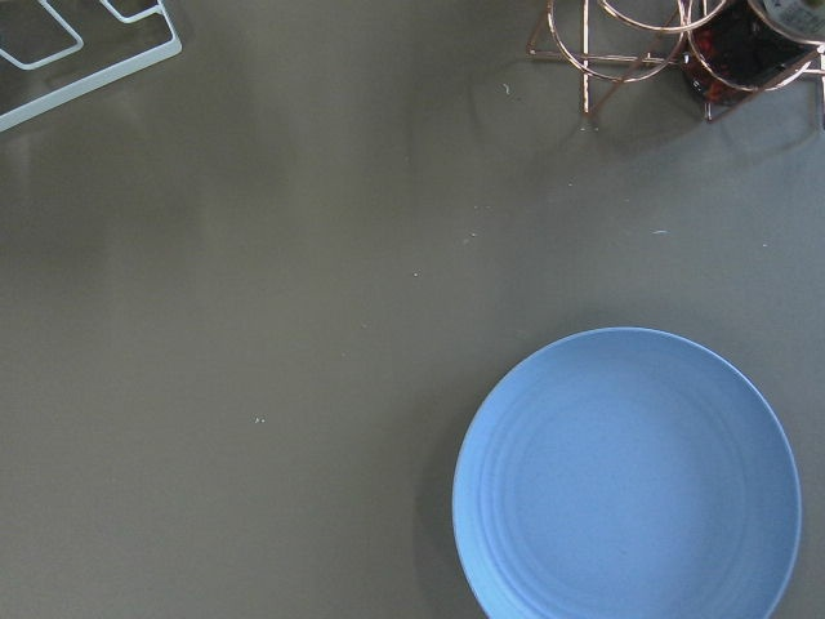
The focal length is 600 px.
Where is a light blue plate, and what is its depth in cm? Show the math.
Location: (629, 477)
Opposite edges: (455, 473), (797, 473)
Apparent span = 797 - 455 = 342 px
Physical span ≈ 22.1 cm
Depth = focal length · physical span / apparent span = 600 · 22.1 / 342 = 38.8 cm
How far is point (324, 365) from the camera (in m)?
0.402
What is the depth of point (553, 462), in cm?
39.4
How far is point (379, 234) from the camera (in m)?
0.408
